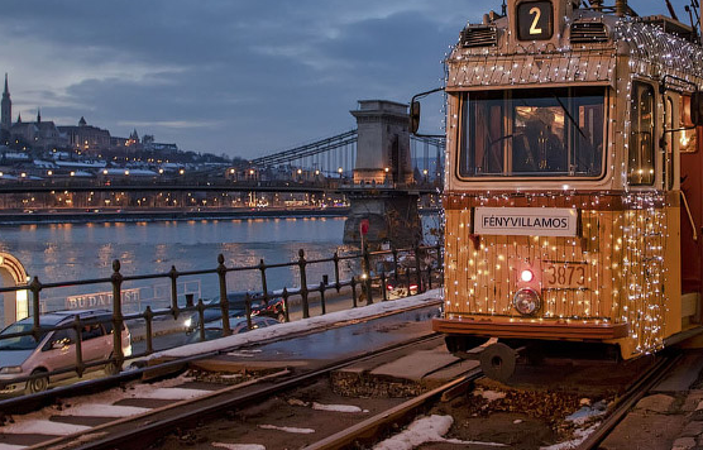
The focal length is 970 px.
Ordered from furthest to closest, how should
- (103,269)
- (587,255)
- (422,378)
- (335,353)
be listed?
1. (103,269)
2. (335,353)
3. (422,378)
4. (587,255)

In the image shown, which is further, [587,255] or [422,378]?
[422,378]

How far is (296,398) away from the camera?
8.83m

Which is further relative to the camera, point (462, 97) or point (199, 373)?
point (199, 373)

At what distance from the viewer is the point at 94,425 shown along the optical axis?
312 inches

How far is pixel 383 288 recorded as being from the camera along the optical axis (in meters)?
21.1

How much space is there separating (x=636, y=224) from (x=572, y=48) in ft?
5.07

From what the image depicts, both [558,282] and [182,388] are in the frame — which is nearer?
[558,282]

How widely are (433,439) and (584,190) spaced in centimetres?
227

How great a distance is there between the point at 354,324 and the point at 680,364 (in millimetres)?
5678

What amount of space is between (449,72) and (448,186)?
0.99 metres

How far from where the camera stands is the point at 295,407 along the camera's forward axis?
27.9 feet

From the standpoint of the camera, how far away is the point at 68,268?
69.6 metres

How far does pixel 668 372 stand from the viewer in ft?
29.8

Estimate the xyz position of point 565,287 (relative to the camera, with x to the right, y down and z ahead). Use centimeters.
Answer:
(173, 51, 770)

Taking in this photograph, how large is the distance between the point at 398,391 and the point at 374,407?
26.7 inches

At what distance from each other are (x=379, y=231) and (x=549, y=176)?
7077 centimetres

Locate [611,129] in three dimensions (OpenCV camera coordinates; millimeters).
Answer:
(2093, -765, 7597)

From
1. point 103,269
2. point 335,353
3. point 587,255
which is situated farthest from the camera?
point 103,269

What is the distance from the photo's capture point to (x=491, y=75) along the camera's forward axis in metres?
8.00

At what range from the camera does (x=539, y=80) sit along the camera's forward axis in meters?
7.77

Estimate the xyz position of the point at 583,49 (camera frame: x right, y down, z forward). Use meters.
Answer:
(1.90, -1.44, 7.73)

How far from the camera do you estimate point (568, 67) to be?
7.72 meters
